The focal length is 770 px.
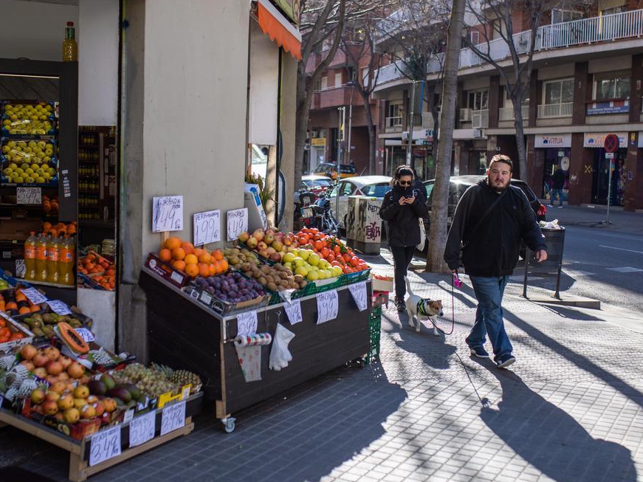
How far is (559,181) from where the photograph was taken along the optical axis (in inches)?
1413

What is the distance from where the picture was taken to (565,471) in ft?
16.3

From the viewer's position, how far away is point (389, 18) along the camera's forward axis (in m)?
29.0

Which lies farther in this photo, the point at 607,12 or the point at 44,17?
the point at 607,12

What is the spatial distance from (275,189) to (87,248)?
4064 mm

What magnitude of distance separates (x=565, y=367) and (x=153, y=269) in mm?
4092

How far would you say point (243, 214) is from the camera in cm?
721

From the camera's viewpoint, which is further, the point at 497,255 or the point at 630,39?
the point at 630,39

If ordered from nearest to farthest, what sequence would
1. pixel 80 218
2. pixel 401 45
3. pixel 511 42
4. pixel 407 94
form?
1. pixel 80 218
2. pixel 511 42
3. pixel 401 45
4. pixel 407 94

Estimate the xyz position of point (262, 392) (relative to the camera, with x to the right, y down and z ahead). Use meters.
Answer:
(-0.44, 1.13, 5.81)

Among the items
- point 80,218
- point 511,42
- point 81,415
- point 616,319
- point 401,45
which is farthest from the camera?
point 401,45

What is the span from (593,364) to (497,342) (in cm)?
115

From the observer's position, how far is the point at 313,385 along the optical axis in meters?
6.72

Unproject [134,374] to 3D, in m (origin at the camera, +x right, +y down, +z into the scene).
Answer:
(-1.28, 0.92, 5.36)

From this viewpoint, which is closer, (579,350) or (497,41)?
(579,350)

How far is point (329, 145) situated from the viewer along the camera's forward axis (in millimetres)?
62358

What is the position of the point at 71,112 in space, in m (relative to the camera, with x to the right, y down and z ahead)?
(-2.48, -1.28, 7.80)

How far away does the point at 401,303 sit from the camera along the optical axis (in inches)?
384

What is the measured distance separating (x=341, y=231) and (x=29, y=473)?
14.7m

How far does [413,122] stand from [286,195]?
261 inches

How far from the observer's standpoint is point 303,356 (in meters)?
6.27

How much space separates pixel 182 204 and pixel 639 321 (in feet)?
22.8

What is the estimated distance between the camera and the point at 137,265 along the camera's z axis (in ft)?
19.6
